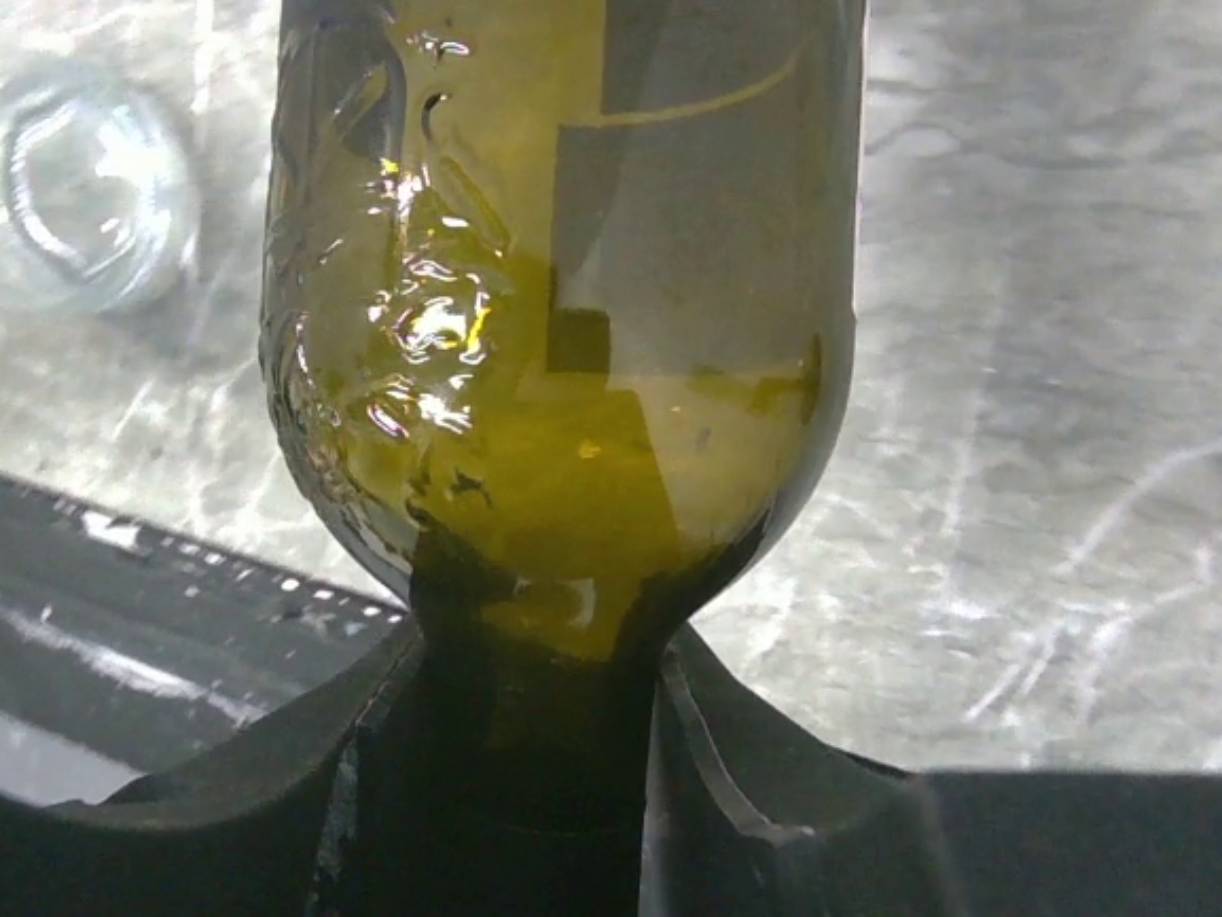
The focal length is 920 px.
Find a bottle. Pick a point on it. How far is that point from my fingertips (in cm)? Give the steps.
Where the fingertips would meet: pixel (548, 615), depth ~ 14.9 cm
Bottle: pixel (558, 276), depth ~ 8.7 cm
Ahead = object depth - fingertip depth = 8.7 - 14.9 = -6.2 cm
Right of the fingertips ~ 0.3 cm
Down from the fingertips ~ -4.0 cm
Distance = sqrt(ahead**2 + right**2 + down**2) = sqrt((-6.2)**2 + 0.3**2 + (-4.0)**2) = 7.4 cm
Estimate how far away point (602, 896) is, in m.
0.108
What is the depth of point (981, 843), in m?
0.032
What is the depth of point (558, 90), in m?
0.085
